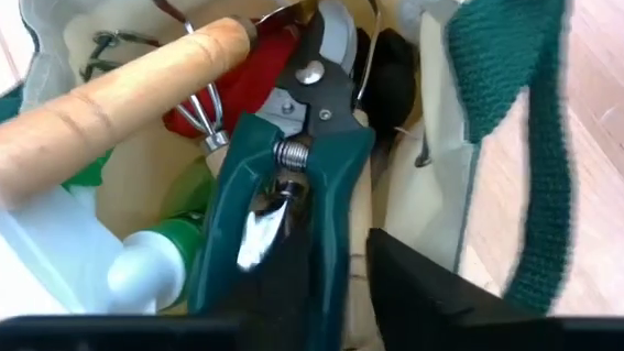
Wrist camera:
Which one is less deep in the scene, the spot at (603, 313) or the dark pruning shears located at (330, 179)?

the dark pruning shears located at (330, 179)

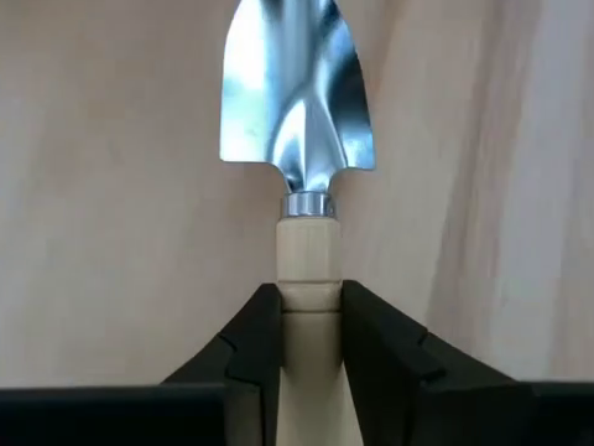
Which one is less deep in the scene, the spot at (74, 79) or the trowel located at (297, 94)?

the trowel located at (297, 94)

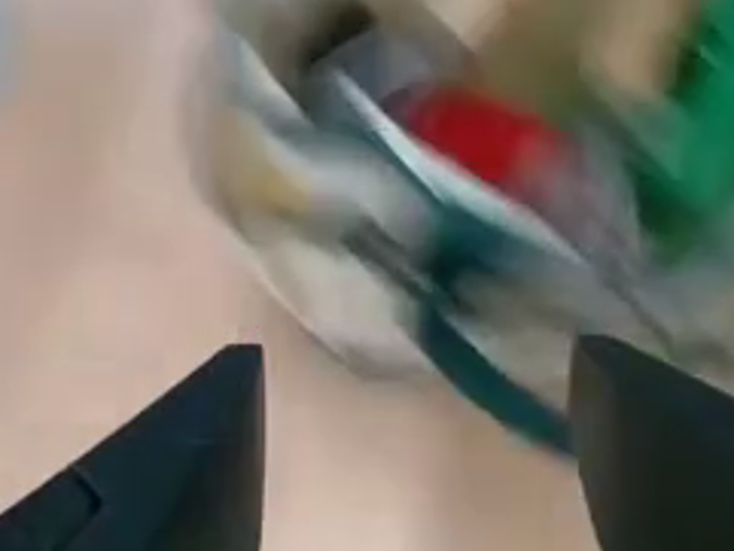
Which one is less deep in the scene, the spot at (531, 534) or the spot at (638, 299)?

the spot at (638, 299)

